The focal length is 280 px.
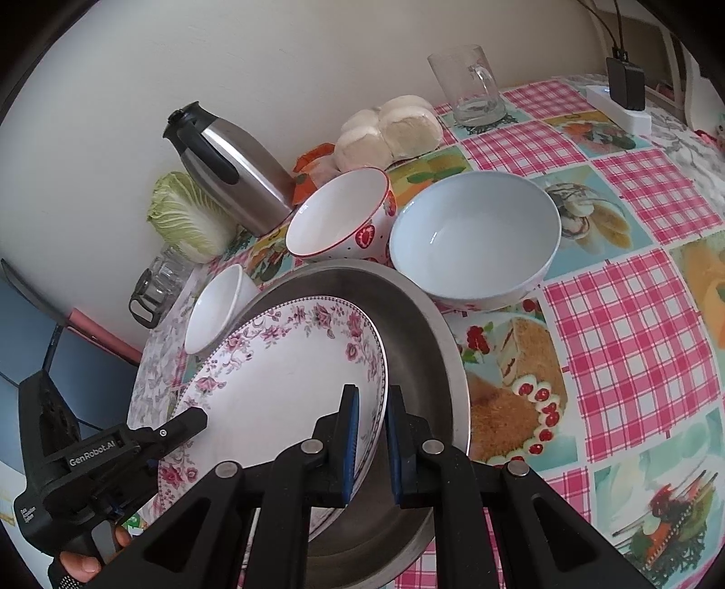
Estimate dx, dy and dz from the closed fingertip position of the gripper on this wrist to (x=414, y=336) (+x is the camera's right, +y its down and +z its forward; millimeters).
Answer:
(24, -27, 17)

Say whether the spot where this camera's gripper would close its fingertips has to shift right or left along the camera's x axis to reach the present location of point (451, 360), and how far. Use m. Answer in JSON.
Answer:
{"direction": "right", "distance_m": 0.037}

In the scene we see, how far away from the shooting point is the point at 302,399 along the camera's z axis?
6.78 inches

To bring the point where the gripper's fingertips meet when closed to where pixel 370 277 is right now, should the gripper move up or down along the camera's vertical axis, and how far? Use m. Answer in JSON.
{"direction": "up", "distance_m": 0.064}

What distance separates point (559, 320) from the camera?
155 millimetres

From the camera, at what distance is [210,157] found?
0.285 m

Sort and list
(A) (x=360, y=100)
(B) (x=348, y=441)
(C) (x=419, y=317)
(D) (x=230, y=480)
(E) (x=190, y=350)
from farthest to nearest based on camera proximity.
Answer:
(A) (x=360, y=100), (E) (x=190, y=350), (C) (x=419, y=317), (B) (x=348, y=441), (D) (x=230, y=480)

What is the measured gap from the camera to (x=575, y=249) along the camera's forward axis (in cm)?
16.6

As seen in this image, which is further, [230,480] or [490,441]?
[490,441]

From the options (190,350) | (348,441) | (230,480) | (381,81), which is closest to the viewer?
(230,480)

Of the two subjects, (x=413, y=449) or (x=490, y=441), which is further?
(x=490, y=441)

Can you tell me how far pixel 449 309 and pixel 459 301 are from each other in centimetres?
6.2

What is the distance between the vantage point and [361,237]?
0.691 ft

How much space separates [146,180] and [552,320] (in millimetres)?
860

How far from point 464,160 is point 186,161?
16.41 inches

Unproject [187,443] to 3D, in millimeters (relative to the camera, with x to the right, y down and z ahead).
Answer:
(-139, 96, 167)

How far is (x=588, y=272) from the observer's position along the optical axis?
0.154 metres

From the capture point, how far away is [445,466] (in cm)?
6.7

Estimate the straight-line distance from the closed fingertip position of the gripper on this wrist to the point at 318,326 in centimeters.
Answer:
7.9

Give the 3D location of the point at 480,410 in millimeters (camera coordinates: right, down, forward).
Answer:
(71, 57, 159)

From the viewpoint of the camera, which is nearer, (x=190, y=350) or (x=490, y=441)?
(x=490, y=441)

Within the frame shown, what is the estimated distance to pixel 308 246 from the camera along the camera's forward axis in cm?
26.7

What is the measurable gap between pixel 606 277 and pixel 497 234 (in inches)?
3.57

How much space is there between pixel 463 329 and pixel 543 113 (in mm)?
347

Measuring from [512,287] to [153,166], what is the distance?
31.01 inches

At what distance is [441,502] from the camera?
0.183ft

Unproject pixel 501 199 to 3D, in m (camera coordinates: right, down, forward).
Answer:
(0.098, -0.088, 0.174)
